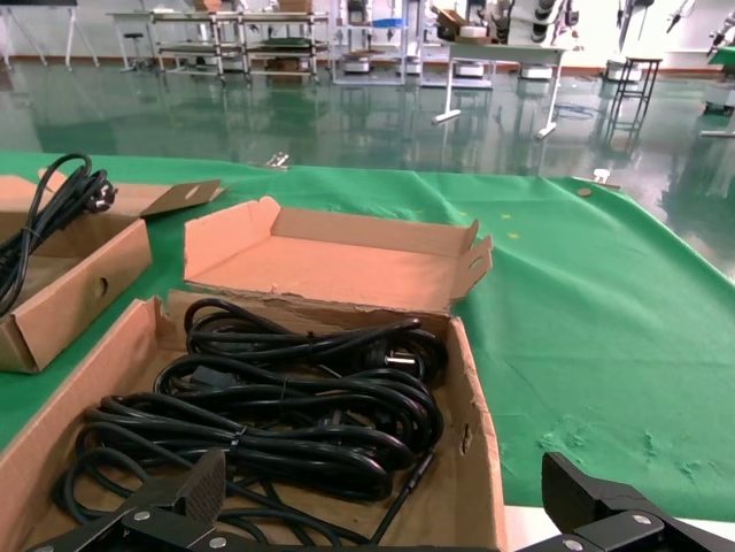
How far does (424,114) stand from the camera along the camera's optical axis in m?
3.75

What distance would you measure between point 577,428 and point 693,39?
212.13 inches

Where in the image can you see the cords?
(287, 415)

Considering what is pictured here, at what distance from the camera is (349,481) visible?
0.850 feet

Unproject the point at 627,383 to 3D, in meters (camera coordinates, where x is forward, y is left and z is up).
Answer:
(0.332, -0.192, -0.079)

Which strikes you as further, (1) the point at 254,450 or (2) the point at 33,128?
(2) the point at 33,128

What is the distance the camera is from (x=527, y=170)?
273.0 cm

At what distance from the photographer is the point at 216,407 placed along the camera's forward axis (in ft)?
0.94

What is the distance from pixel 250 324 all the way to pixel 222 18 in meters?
5.26

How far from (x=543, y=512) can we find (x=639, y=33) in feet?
16.32

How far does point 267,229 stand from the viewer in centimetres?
52.8

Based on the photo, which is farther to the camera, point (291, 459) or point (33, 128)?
point (33, 128)

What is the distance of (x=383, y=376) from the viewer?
0.29m

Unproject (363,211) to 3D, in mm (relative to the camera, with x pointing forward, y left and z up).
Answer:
(587, 8, 87)

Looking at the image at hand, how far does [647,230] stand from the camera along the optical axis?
53.5cm

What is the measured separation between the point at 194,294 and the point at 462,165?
8.671 ft

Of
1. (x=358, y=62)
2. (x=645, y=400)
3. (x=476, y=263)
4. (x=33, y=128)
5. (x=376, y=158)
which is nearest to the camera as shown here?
(x=645, y=400)

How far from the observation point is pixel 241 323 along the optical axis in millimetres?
349
